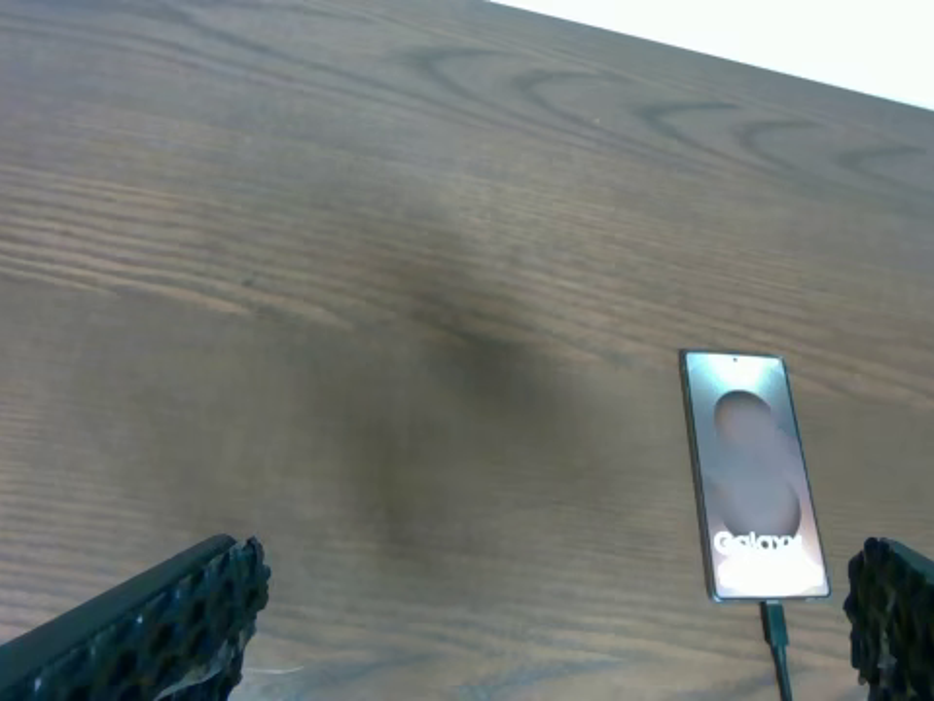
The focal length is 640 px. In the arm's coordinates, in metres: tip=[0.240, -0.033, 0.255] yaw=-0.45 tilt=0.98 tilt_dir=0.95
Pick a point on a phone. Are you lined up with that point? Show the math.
Phone: pixel (754, 487)
Going straight down, the gripper lands at: (426, 659)
Gap right in the picture: about 0.194 m
Gap up in the picture: about 0.102 m
Picture right, in the arm's axes = (cos(yaw), sin(yaw)) = (cos(-0.45), sin(-0.45)) = (0.900, -0.435)
Picture up, in the arm's axes = (-sin(yaw), cos(yaw)) = (0.435, 0.900)
Move = gap right * picture right + gap up * picture up = 0.194 * (0.900, -0.435) + 0.102 * (0.435, 0.900) = (0.219, 0.007) m
Target = tip + move = (0.240, -0.033) + (0.219, 0.007) = (0.459, -0.026) m
Distance to move = sqrt(0.219^2 + 0.007^2) = 0.219 m
Lined up (within 0.02 m)? 0.219 >= 0.02, so no
